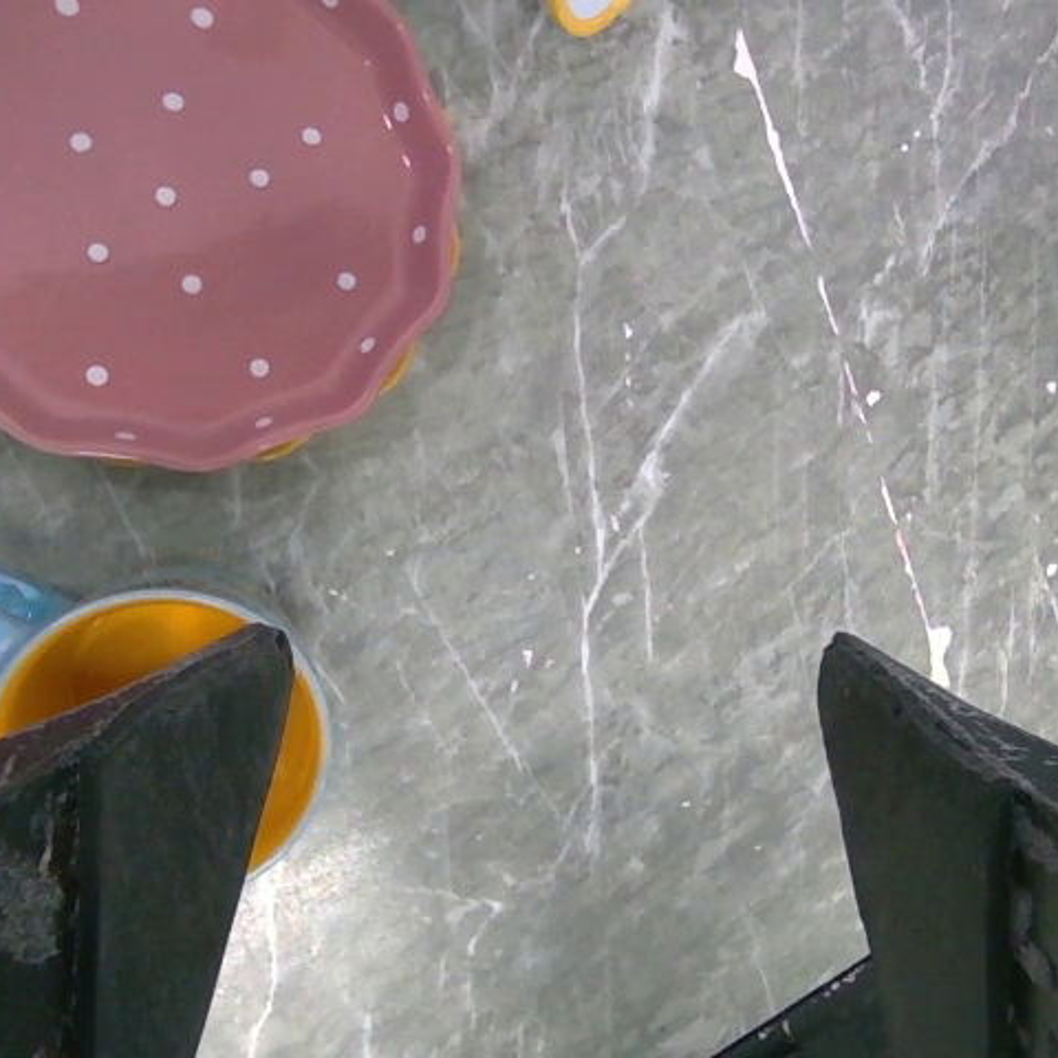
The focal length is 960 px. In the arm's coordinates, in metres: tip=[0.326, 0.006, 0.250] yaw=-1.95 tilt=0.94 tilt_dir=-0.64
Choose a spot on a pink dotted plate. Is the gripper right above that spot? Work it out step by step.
Pink dotted plate: pixel (126, 186)
Spot straight below the gripper: (370, 582)
Error right in the picture: about -0.086 m
Error up in the picture: about 0.134 m
Picture right, in the arm's axes = (cos(yaw), sin(yaw)) = (cos(-1.95), sin(-1.95)) = (-0.370, -0.929)
Picture up, in the arm's axes = (-sin(yaw), cos(yaw)) = (0.929, -0.370)
Move = error right * picture right + error up * picture up = -0.086 * (-0.370, -0.929) + 0.134 * (0.929, -0.370) = (0.156, 0.030) m
Goal = tip + move = (0.326, 0.006) + (0.156, 0.030) = (0.482, 0.036) m
Length of the move = sqrt(0.156^2 + 0.030^2) = 0.159 m
Lined up (within 0.02 m)? 0.159 >= 0.02, so no
